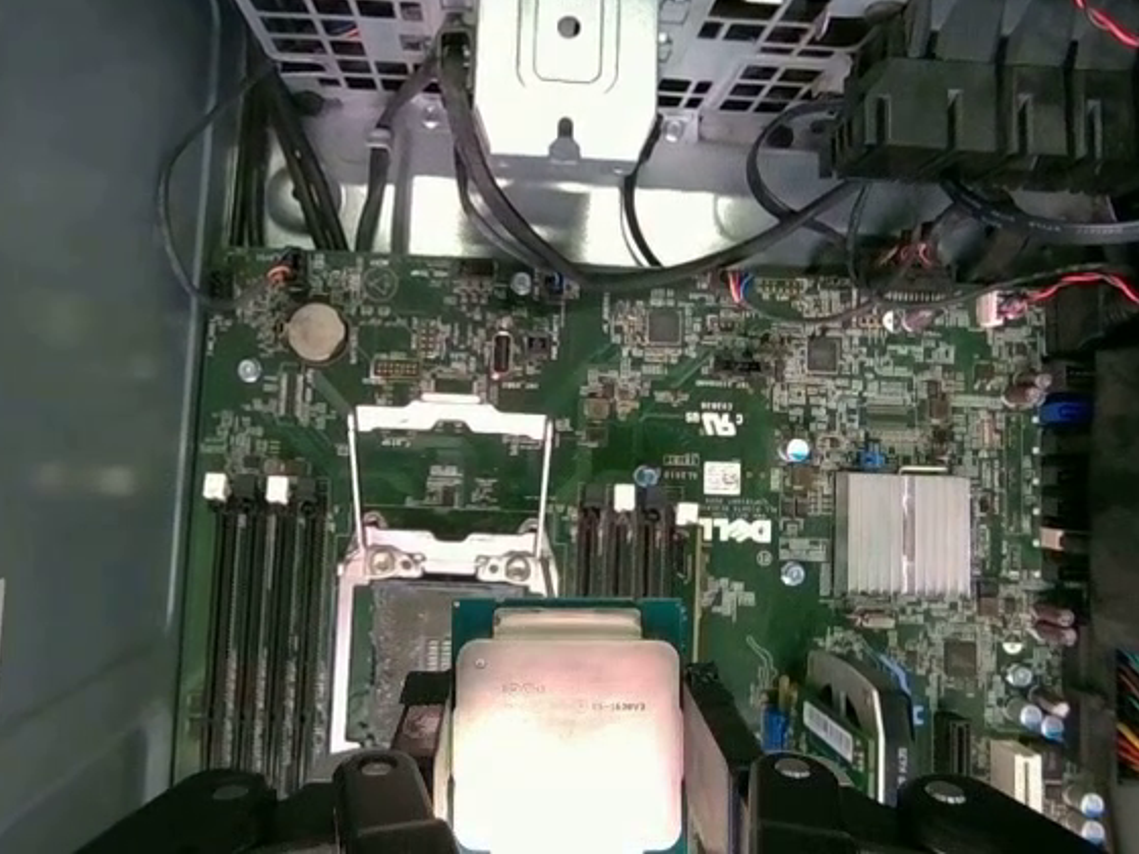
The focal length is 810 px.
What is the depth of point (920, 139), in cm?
22.1
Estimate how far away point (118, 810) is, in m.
0.24
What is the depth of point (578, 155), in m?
0.21
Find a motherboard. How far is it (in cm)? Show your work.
Pixel: (820, 486)
Edge pixels: (194, 516), (1039, 554)
Size in pixels = √((1039 - 194)² + (554 - 516)²) = 846 px
Actual size ≈ 30.0 cm
Distance from the camera = focal length · actual size / size in pixels = 810 · 30.0 / 846 = 28.7 cm
